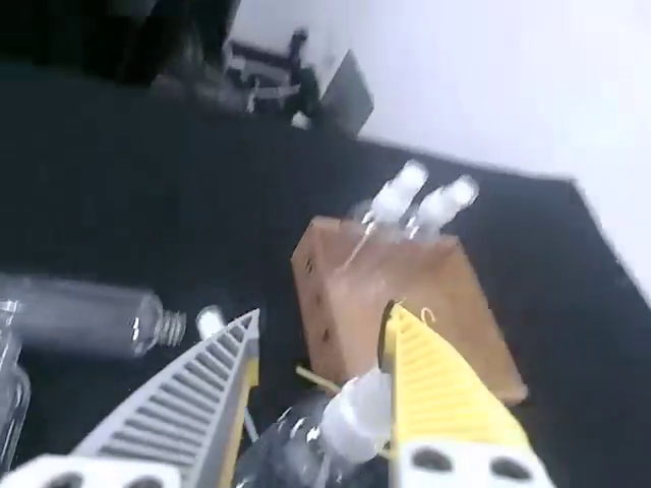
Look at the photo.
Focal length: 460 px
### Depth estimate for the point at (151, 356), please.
I'd estimate 320 millimeters.

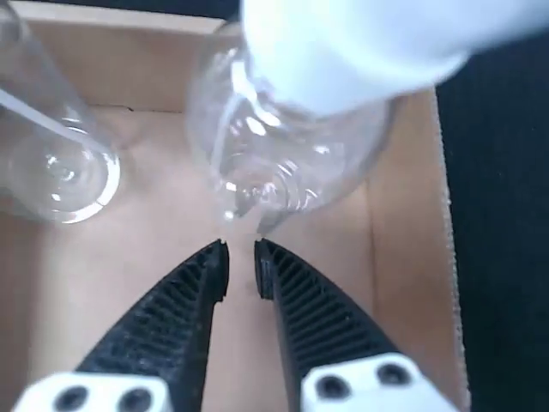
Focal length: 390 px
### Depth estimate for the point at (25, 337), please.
I'd estimate 141 millimeters.

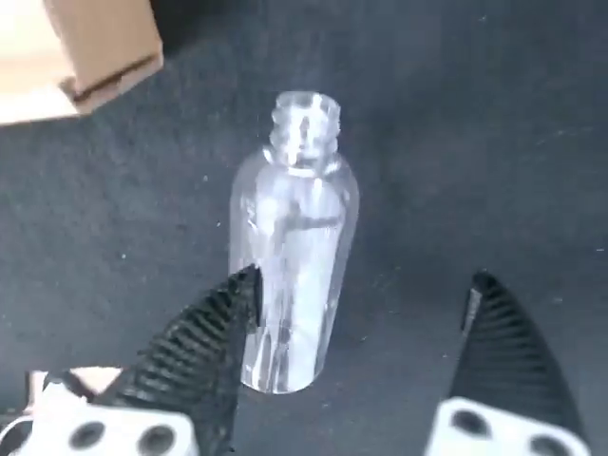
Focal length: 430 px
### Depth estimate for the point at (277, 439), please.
I'd estimate 263 millimeters.

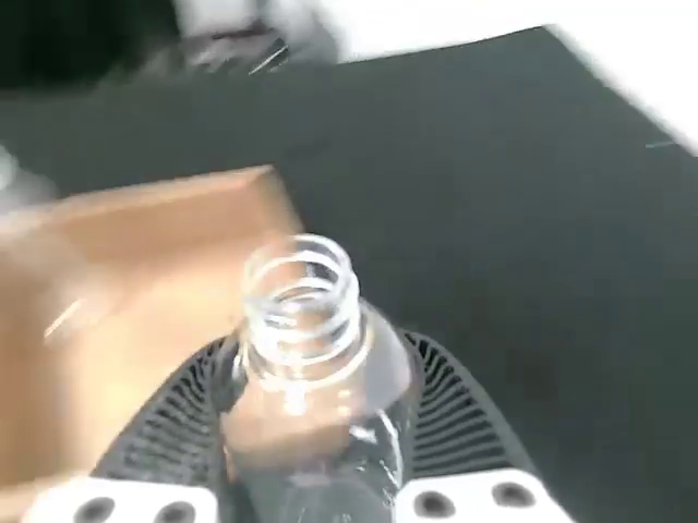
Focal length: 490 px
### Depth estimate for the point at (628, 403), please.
I'd estimate 266 millimeters.

